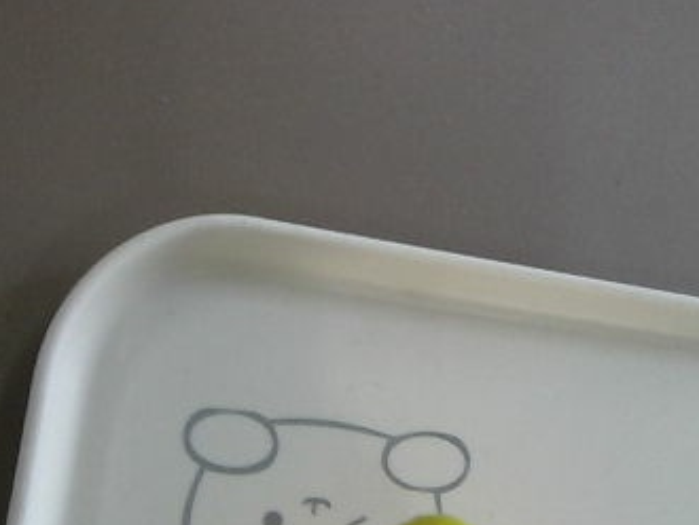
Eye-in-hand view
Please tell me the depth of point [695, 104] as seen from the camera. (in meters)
Somewhere near 0.249m.

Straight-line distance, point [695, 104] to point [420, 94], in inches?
3.0in

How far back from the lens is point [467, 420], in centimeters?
I'd say 21.2cm.

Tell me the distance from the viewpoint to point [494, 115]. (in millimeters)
Its depth is about 229mm.

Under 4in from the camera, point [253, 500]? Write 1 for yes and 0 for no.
0

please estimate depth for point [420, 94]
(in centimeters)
Estimated at 22.3cm.

